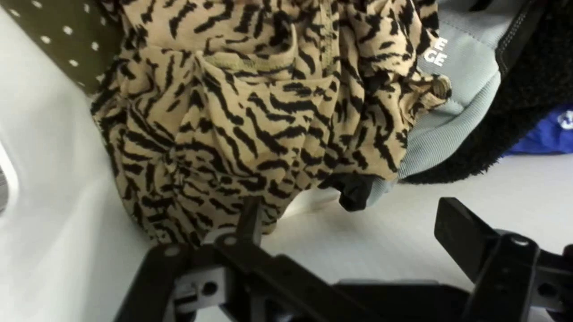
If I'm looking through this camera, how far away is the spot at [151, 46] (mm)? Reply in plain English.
About 165 mm from the camera.
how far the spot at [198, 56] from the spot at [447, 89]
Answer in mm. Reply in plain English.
Just about 139 mm.
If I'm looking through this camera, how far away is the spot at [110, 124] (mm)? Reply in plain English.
Its depth is about 200 mm.
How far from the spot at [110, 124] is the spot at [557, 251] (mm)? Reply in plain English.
Just about 260 mm.
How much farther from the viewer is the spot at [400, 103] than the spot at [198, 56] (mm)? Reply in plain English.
I'd say 34 mm.
